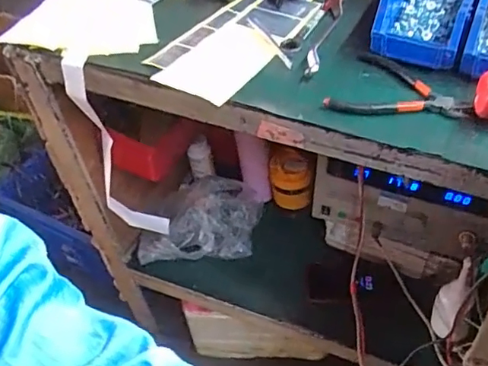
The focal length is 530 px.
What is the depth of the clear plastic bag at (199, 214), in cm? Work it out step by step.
Edges: (143, 233), (256, 225)
Physical size ≈ 20.7 cm
Size in pixels = √((256 − 143)² + (233 − 225)²) = 113 px
Distance = focal length × physical size ÷ size in pixels = 530 × 20.7 ÷ 113 = 97.1 cm
